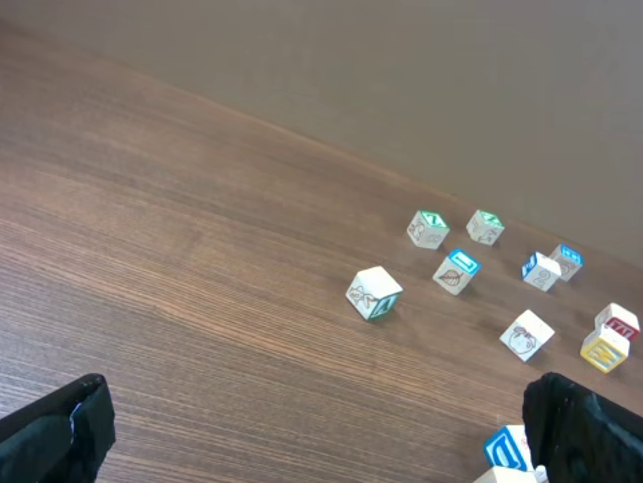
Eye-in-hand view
Q1. Need the left-right offset of the plain white cube located at 529,333 wrt the fingertips. Answer in cm. Return JSON. Positive means right.
A1. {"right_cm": 18.3}

Q2. What forward distance along the approach axis separates the fingertips from the plain white cube located at 529,333? Answer in cm. Return JSON.
A2. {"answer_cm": 24.5}

